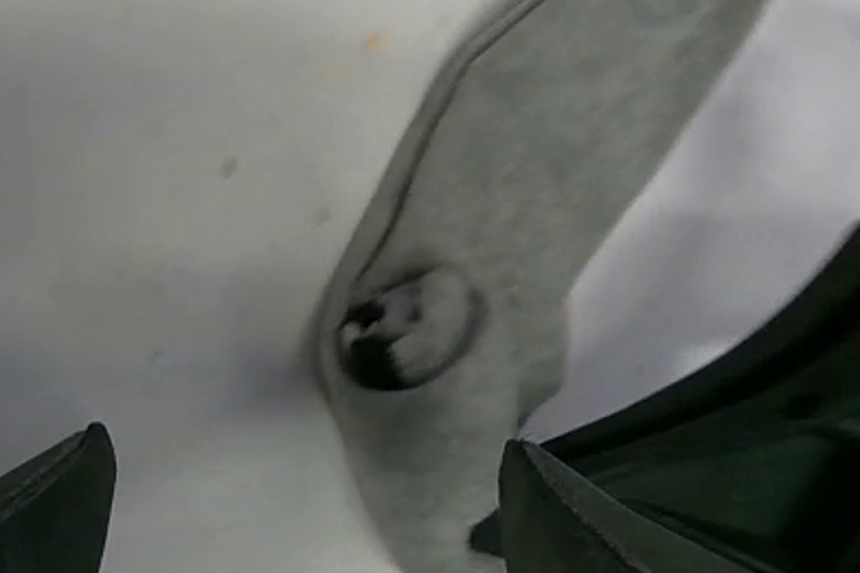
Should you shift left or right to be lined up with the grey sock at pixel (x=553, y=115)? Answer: right
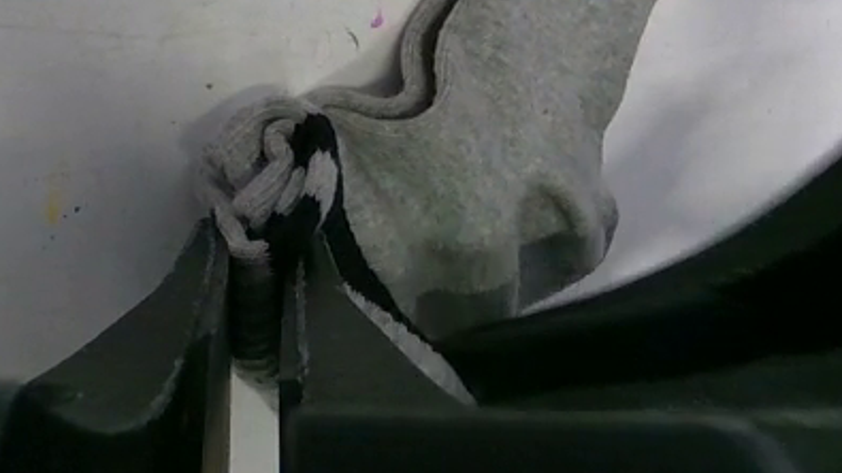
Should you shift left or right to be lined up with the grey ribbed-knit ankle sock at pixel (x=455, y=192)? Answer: right
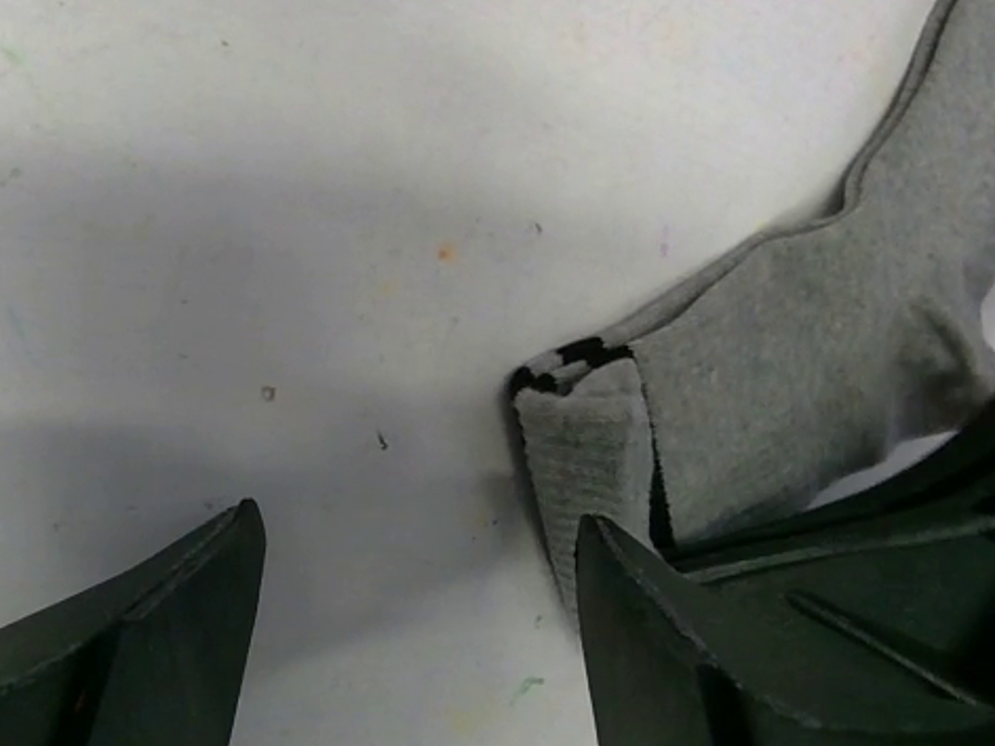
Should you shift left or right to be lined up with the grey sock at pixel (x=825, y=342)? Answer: right
